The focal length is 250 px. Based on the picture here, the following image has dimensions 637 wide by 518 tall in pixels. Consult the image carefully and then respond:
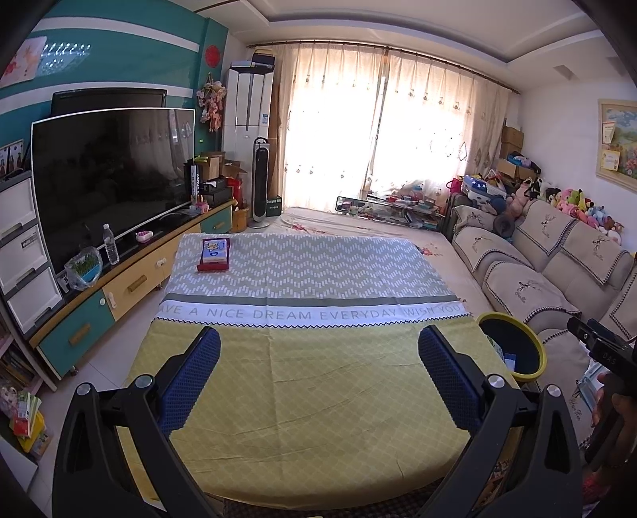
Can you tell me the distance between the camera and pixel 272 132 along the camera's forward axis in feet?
8.597

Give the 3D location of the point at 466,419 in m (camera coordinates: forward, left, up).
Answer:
(0.058, -0.050, -0.053)

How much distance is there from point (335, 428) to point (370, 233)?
6.971 feet

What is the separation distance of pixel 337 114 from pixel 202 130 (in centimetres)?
154.0

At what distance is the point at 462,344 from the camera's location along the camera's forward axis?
0.360 metres

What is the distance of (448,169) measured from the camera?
2552 mm

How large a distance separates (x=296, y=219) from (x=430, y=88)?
2264mm

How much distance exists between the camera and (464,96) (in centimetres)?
204.6

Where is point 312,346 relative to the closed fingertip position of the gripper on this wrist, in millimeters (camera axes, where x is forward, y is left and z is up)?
(210, 6, -87)

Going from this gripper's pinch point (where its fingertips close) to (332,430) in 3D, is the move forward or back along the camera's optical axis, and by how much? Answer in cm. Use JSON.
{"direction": "forward", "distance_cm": 10.0}

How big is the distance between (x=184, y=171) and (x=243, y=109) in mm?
1004

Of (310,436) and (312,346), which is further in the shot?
(312,346)

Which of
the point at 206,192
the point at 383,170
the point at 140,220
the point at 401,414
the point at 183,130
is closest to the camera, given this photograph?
the point at 401,414

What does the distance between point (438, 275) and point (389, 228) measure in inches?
78.21

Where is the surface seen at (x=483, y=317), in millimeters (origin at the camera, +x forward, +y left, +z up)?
(494, -413, -136)

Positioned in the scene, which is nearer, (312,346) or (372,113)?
(312,346)

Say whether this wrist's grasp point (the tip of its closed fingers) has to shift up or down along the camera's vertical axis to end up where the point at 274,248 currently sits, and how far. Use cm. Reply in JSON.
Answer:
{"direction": "up", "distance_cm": 6.9}

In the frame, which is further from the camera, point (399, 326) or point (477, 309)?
point (477, 309)

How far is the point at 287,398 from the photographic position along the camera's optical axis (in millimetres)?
264

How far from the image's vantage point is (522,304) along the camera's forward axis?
0.978 metres

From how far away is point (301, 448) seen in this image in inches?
8.17

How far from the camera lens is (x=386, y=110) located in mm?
2375

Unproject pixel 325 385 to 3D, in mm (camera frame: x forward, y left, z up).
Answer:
(285, -11, -158)

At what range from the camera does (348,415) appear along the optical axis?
249mm

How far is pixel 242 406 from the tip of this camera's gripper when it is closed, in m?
0.198

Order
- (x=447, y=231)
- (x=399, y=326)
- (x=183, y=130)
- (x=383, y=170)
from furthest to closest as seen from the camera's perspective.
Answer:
(x=383, y=170) → (x=447, y=231) → (x=183, y=130) → (x=399, y=326)

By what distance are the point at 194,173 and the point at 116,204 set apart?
769 mm
